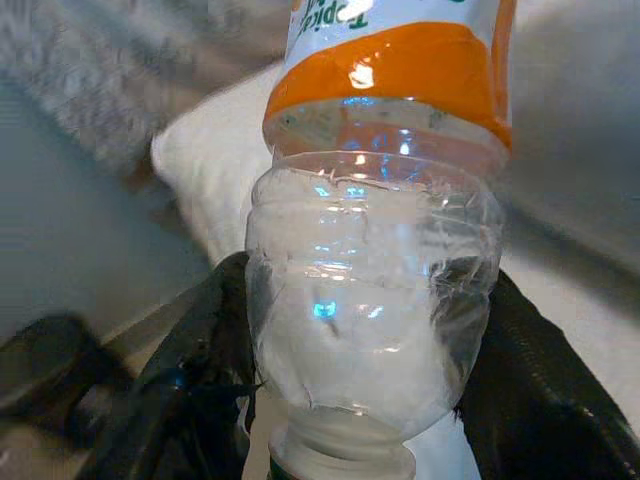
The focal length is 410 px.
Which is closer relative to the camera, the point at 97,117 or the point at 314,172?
the point at 314,172

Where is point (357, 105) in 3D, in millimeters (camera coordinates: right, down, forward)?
(6, -22, 68)

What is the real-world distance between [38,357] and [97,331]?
0.395ft

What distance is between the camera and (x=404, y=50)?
0.216ft

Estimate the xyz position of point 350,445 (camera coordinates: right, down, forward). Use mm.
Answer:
(5, 37, 71)

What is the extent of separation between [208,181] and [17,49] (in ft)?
1.200

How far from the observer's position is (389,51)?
0.066 meters

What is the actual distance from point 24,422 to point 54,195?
52.9cm

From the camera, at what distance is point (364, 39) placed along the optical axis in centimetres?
6.8

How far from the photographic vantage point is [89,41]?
0.609 m

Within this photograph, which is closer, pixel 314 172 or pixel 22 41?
pixel 314 172

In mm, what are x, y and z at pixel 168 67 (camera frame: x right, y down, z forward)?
(-248, -278, 659)

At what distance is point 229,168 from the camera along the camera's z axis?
0.501 metres

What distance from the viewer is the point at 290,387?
0.234 ft

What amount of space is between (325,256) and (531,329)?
0.120 feet

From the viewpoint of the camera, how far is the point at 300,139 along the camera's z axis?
0.251 ft

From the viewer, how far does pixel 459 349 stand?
6.8 centimetres

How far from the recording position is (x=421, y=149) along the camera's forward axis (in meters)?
0.071

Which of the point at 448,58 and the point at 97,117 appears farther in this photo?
the point at 97,117

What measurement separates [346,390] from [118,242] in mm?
941
